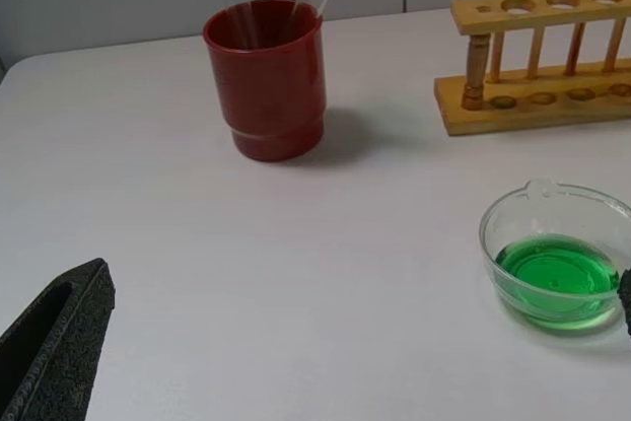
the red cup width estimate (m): 0.07
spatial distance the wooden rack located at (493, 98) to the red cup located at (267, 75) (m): 0.18
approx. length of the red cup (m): 0.12
